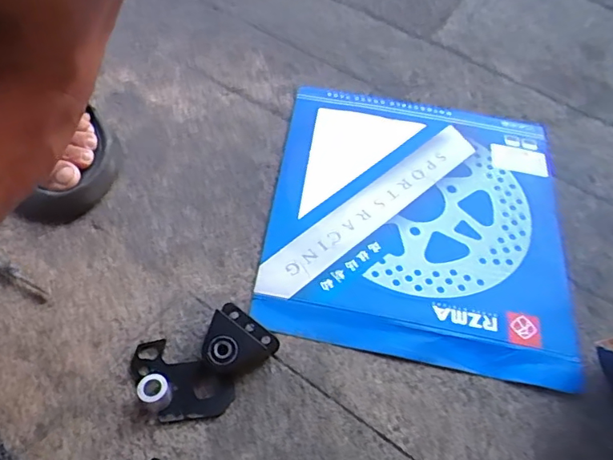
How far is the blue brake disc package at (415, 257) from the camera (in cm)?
46.1
